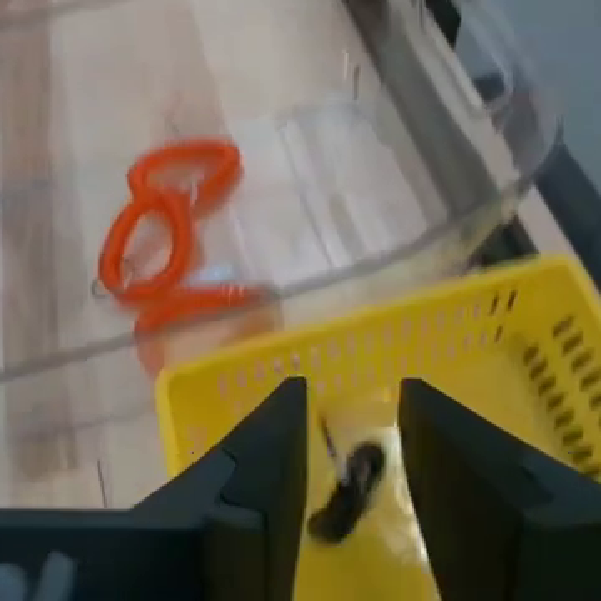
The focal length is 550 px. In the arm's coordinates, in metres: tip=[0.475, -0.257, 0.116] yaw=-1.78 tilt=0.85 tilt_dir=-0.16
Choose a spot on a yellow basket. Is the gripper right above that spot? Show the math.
Yellow basket: pixel (506, 334)
Spot straight below the gripper: (342, 490)
Gap right in the image ≈ 0.067 m
Gap up in the image ≈ 0.056 m
Image right, in the arm's axes = (cos(yaw), sin(yaw)) = (cos(-1.78), sin(-1.78)) = (-0.208, -0.978)
Image up, in the arm's axes = (-sin(yaw), cos(yaw)) = (0.978, -0.208)
Move = gap right × image right + gap up × image up = 0.067 × (-0.208, -0.978) + 0.056 × (0.978, -0.208) = (0.041, -0.077) m
Target = tip + move = (0.475, -0.257) + (0.041, -0.077) = (0.516, -0.334) m
Distance to move = √(0.041² + (-0.077)²) = 0.087 m
Lined up (within 0.02 m)? 0.087 ≥ 0.02, so no
